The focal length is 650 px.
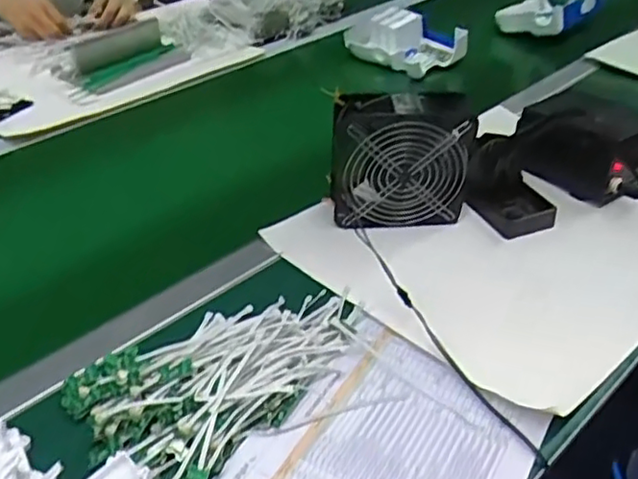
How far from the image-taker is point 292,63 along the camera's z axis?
1129 mm

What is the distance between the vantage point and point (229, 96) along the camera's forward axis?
3.581 ft

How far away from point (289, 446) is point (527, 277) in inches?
13.50

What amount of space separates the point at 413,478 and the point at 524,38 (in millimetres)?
826

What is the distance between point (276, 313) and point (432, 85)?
587 millimetres

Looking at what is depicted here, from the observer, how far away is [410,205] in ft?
2.386

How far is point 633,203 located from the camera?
0.730m

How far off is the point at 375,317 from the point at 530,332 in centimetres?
20.6

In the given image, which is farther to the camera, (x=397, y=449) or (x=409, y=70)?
(x=409, y=70)

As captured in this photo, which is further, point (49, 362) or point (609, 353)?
point (609, 353)

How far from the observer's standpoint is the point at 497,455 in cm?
52.2

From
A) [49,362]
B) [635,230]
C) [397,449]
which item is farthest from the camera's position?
[635,230]

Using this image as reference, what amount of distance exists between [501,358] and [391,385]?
0.752 ft

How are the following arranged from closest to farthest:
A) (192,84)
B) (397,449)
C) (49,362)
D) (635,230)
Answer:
(397,449)
(49,362)
(635,230)
(192,84)

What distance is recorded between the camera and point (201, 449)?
501mm

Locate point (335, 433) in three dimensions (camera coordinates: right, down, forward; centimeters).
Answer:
(1.4, 16.1, 53.9)

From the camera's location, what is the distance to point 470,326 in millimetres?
728

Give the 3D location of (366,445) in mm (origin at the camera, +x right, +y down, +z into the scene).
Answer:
(39, 169, 530)

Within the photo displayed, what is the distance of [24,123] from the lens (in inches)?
37.12

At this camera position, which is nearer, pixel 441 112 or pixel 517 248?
pixel 441 112

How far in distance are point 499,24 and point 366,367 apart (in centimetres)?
73.6

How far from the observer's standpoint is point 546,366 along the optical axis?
758mm

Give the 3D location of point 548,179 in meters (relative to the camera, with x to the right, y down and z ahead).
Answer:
(0.272, -0.071, 0.778)
